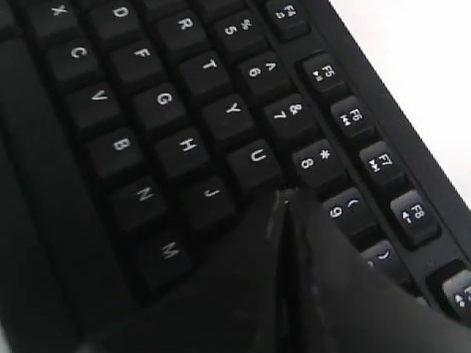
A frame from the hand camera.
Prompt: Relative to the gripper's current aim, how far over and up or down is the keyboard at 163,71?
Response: Left 41 mm, up 28 mm.

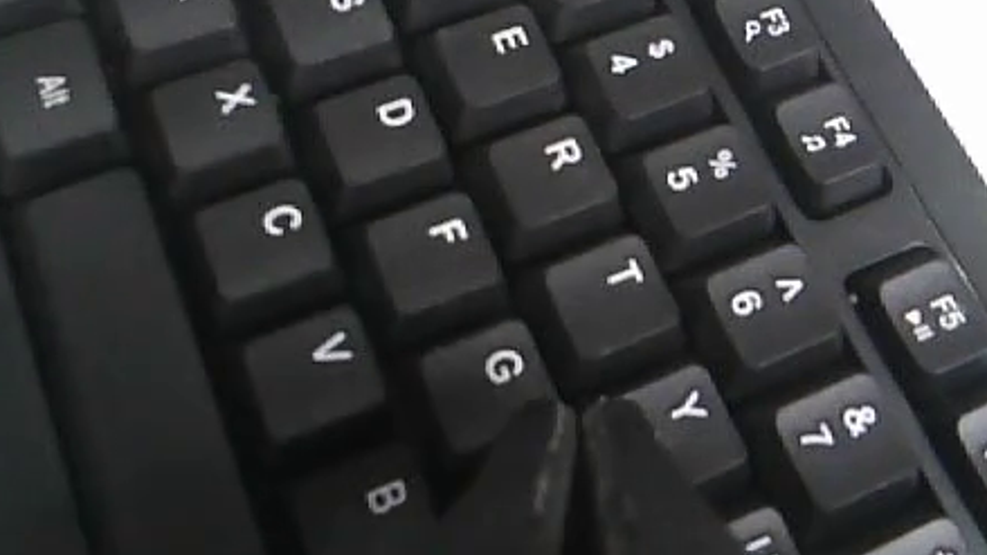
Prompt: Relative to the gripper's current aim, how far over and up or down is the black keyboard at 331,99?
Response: Left 32 mm, up 38 mm.

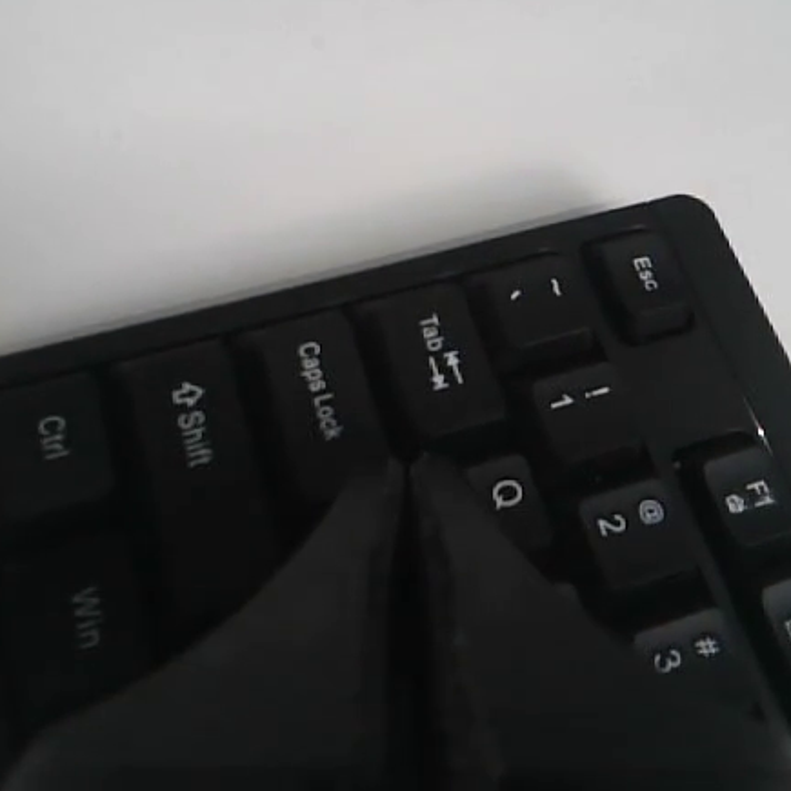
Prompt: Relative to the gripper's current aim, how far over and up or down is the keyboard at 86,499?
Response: Left 43 mm, up 8 mm.

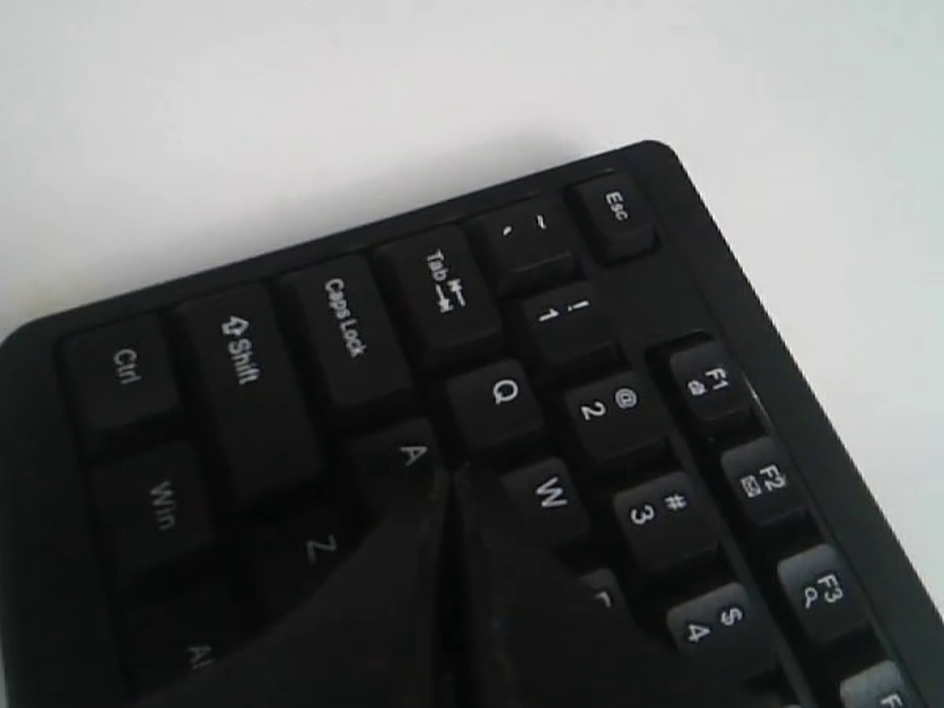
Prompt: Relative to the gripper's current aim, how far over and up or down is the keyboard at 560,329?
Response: Right 21 mm, up 27 mm.

